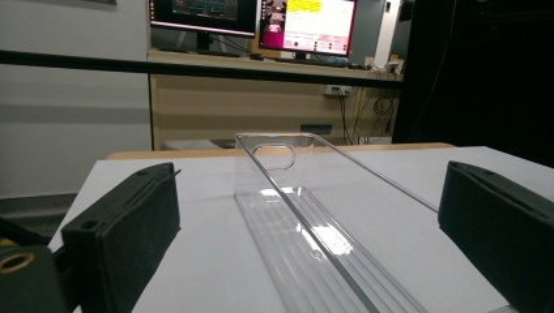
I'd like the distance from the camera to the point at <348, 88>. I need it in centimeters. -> about 168.8 cm
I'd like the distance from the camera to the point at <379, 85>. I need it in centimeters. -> about 137.8 cm
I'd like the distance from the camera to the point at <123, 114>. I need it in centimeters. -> about 129.9 cm
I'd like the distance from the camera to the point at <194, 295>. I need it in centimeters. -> about 19.4 cm
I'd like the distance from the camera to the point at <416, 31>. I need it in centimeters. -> about 140.5 cm
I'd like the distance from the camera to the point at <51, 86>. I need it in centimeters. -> about 117.0 cm
